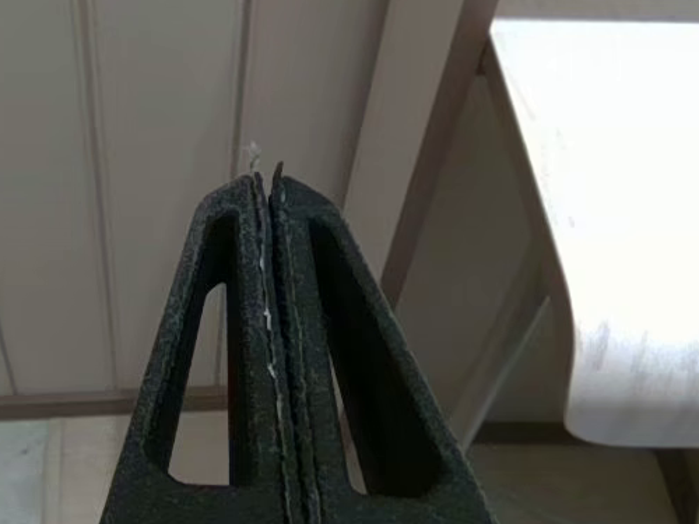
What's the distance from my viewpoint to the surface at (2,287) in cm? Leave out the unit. 92.9
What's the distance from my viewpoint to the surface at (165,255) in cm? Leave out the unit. 92.2
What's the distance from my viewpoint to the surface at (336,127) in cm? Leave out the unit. 81.5
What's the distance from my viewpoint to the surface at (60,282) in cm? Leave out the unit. 93.4
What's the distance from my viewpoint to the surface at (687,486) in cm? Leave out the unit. 121.6
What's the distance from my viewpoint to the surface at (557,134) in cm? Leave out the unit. 45.7
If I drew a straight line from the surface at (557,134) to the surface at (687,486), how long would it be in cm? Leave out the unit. 88.5
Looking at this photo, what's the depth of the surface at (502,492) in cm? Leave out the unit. 118.3
